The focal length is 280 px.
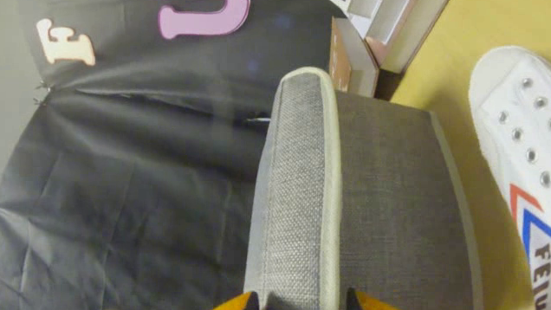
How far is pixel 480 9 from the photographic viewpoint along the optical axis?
0.211 meters

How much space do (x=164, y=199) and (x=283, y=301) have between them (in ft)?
3.066

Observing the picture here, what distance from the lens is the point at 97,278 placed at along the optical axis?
2.531ft

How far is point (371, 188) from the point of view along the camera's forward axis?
0.205 m

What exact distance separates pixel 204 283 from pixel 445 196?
833 mm

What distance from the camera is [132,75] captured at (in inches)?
44.64

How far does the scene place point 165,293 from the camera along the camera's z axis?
2.554ft

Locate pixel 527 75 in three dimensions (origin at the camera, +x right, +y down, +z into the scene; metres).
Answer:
(0.156, -0.066, 0.121)

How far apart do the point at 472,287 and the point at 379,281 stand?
10.0 centimetres

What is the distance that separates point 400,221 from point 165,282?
871 mm

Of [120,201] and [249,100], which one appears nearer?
[120,201]

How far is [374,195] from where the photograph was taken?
0.203 meters

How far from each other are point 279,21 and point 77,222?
3.585 feet

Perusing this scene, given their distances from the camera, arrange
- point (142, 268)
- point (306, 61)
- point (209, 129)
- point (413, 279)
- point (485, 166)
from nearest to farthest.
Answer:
point (413, 279) < point (485, 166) < point (142, 268) < point (306, 61) < point (209, 129)

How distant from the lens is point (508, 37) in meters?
0.178

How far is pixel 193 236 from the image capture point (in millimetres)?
900

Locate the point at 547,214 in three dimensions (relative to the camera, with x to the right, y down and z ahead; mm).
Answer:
(153, 33, 102)

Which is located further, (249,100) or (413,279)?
(249,100)

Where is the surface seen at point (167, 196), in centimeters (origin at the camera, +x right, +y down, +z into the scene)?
(-39.4, 16.5, 97.1)

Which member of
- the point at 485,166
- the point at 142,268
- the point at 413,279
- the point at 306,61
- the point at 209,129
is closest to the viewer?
the point at 413,279

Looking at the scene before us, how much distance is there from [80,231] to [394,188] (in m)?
1.096

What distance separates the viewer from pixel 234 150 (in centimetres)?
110.1

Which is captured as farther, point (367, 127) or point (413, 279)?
point (367, 127)
